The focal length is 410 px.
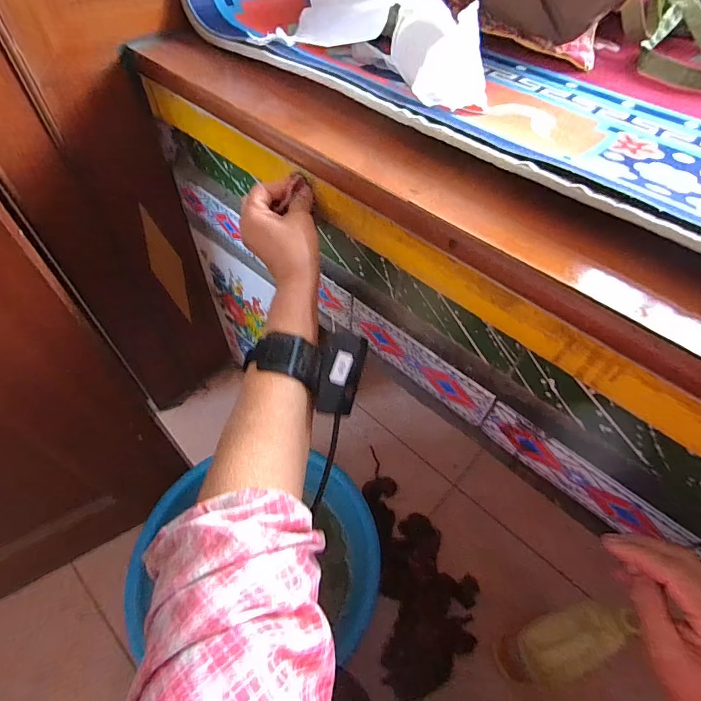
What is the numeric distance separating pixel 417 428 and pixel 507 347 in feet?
1.825

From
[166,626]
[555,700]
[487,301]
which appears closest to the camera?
[166,626]

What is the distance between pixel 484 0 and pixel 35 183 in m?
0.634

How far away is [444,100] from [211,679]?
0.478 m

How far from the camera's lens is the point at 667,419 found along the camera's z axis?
295mm

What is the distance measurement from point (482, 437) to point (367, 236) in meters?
0.265

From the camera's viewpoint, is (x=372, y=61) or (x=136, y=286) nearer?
(x=372, y=61)

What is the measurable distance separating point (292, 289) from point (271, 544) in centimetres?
20.3

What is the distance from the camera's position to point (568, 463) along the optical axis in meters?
0.400

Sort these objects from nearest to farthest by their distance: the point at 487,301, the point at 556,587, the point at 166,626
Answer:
1. the point at 166,626
2. the point at 487,301
3. the point at 556,587

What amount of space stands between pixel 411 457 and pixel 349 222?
2.019ft

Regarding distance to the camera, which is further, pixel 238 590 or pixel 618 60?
pixel 618 60

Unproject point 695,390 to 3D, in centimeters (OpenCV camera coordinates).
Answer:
(22.7, 2.6, 26.7)

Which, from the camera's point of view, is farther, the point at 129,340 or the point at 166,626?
the point at 129,340

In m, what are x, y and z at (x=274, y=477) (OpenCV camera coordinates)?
(-0.056, 0.093, 0.306)

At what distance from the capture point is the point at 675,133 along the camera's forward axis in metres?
0.446

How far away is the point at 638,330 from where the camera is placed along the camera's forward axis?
27.0cm

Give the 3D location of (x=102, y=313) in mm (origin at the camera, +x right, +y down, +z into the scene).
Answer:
(-430, -65, 721)

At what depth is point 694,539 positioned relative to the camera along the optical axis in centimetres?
34.8

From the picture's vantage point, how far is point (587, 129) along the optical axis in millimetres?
441

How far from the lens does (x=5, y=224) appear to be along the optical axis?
1.096 ft

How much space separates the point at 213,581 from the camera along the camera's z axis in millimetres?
233

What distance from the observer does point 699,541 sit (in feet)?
1.139
